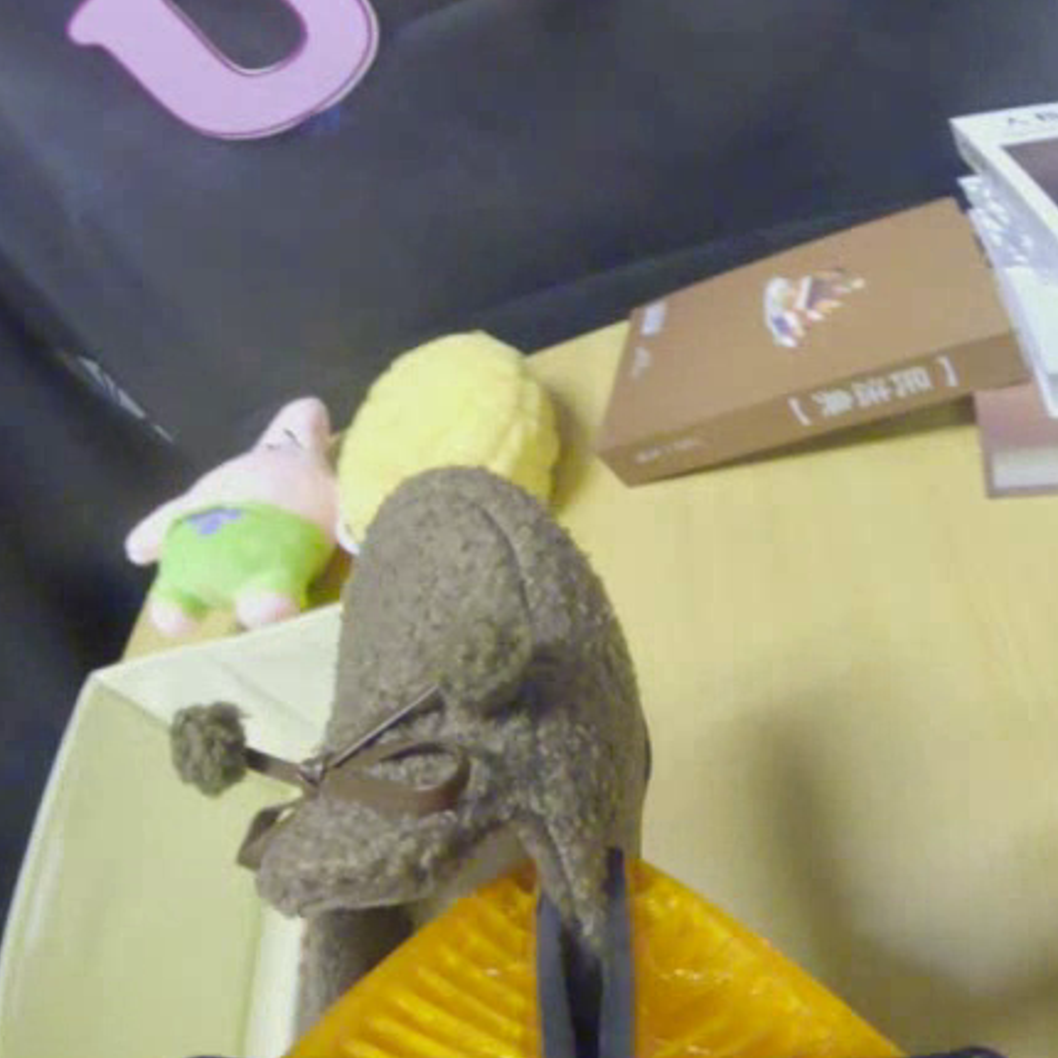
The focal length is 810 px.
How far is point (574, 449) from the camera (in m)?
0.582
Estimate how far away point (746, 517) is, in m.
0.473
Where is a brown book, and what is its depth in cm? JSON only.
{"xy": [832, 335], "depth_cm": 45.5}
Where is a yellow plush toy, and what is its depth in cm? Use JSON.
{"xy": [461, 409], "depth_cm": 51.2}
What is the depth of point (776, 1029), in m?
0.085
